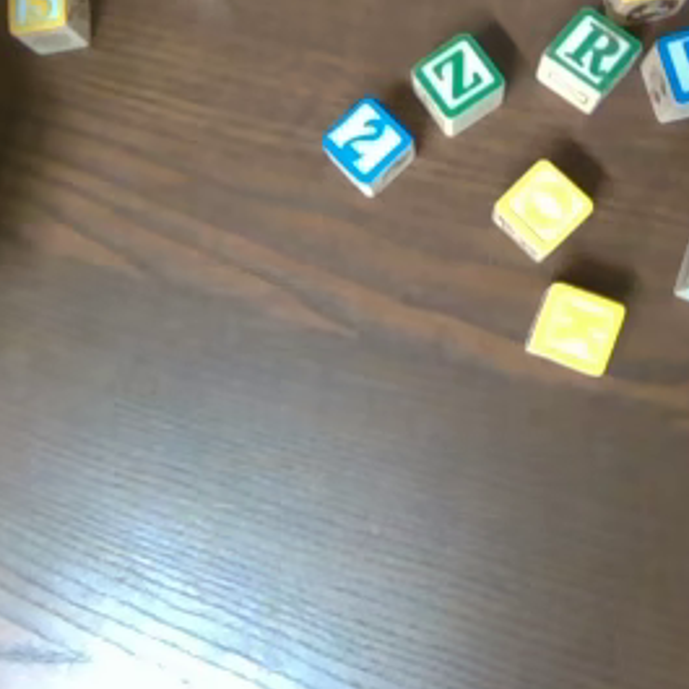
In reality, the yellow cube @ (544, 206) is 0.03 meters wide.
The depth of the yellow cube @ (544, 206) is 0.35 meters.
